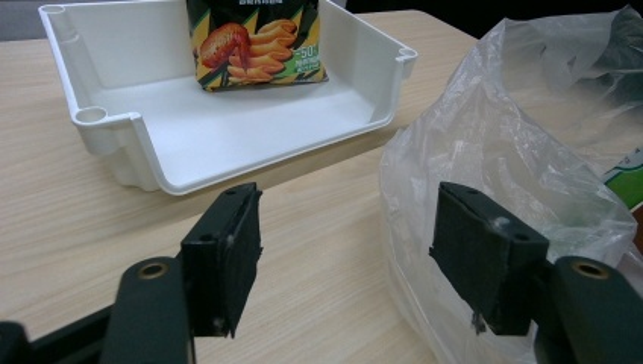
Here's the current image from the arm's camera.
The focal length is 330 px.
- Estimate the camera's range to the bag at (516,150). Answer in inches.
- About 6.3 in
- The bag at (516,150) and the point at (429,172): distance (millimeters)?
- About 42 mm
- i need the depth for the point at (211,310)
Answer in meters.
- About 0.073 m
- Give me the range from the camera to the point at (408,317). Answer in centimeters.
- About 21.1 cm
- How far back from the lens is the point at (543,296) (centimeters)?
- About 6.6 cm
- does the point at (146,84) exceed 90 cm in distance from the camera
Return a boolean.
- False
